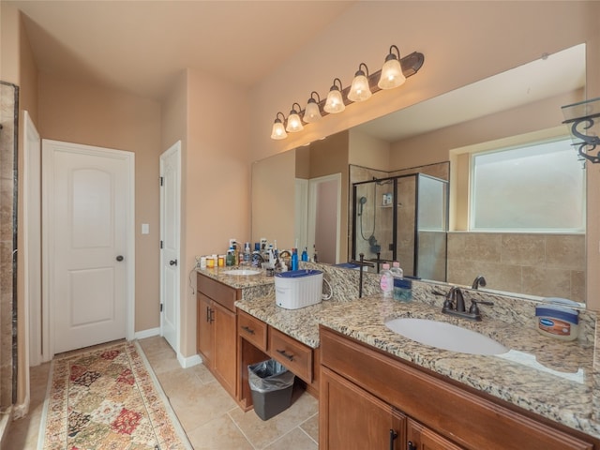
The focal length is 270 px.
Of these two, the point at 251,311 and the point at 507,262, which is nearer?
the point at 507,262

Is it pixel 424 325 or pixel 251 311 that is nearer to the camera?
pixel 424 325

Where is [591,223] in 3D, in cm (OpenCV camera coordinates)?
(105, -1, 96)

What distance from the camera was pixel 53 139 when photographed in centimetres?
253

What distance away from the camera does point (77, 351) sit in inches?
104

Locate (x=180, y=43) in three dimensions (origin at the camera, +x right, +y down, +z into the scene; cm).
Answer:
(-94, -142, 209)

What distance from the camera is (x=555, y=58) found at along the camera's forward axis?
39.9 inches

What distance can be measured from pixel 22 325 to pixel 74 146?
1680 millimetres

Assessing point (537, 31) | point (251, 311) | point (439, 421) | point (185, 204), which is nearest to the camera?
point (439, 421)

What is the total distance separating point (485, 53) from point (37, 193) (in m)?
3.46

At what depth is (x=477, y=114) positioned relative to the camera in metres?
1.25

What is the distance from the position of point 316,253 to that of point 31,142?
2.62 meters

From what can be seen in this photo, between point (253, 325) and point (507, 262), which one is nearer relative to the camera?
point (507, 262)

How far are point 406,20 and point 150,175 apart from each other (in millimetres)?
2803

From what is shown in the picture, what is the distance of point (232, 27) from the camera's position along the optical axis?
193cm

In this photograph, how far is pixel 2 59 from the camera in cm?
170

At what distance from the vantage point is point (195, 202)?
2445 millimetres

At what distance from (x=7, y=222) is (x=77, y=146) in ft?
3.97

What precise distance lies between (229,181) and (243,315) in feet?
4.68

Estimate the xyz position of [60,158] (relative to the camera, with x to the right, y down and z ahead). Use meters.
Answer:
(-2.30, -0.64, 2.57)

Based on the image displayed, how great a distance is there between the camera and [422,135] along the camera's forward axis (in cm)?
146

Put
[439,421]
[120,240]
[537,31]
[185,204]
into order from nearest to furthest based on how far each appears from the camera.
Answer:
[439,421] → [537,31] → [185,204] → [120,240]

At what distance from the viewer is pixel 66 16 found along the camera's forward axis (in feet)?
5.98
